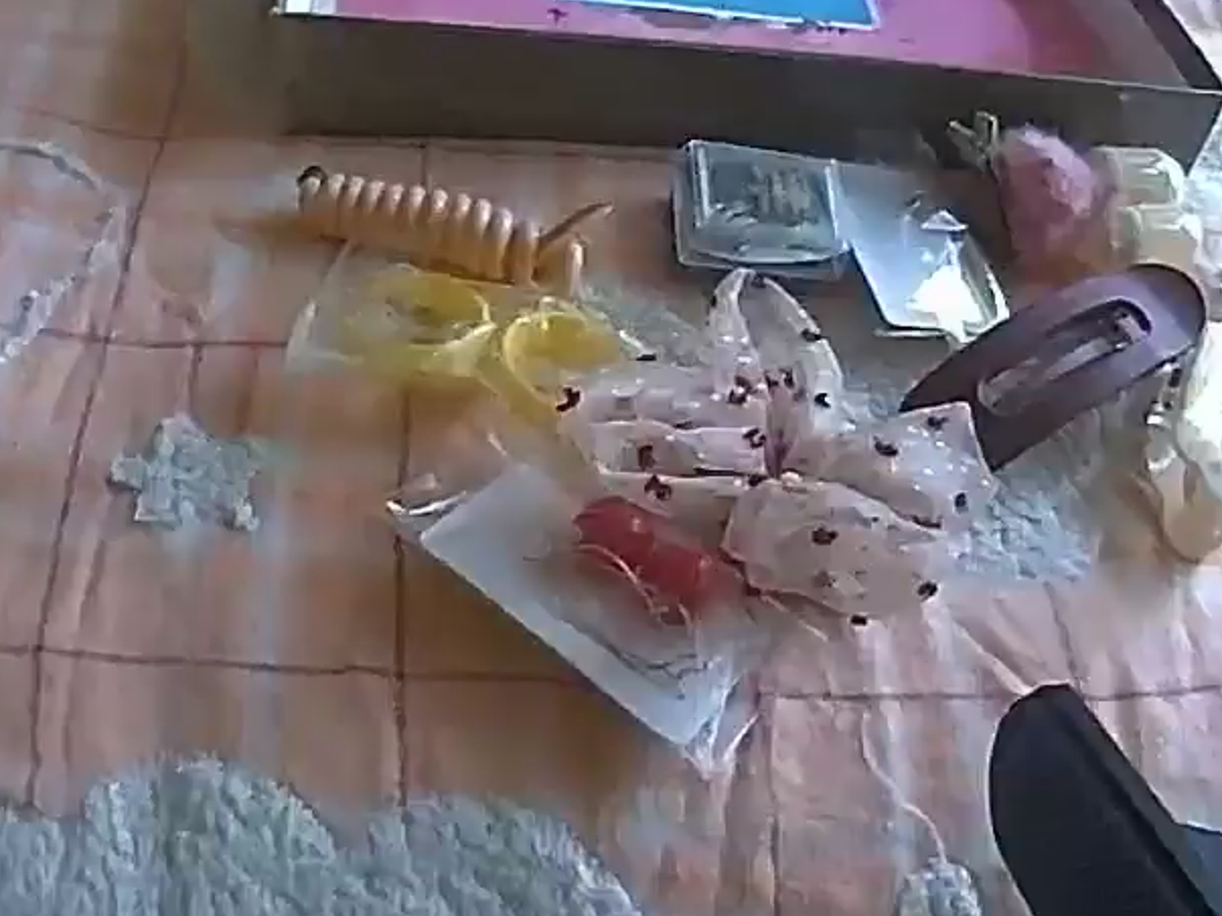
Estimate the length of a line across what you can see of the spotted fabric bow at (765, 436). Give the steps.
Real span: about 8.0 cm
Opposite edges: (647, 359), (955, 561)
Span in the image = sqrt((955 - 647)^2 + (561 - 359)^2) = 368 px
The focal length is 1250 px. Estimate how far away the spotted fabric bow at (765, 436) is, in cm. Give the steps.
Distance = focal length * real span / span in the image = 1250 * 8.0 / 368 = 27.2 cm
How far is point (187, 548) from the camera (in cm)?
26.5
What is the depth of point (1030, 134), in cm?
33.3
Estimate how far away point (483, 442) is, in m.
0.29
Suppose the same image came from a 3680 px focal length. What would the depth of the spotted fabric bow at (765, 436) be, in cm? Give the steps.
Distance = focal length * real span / span in the image = 3680 * 8.0 / 368 = 80.0 cm
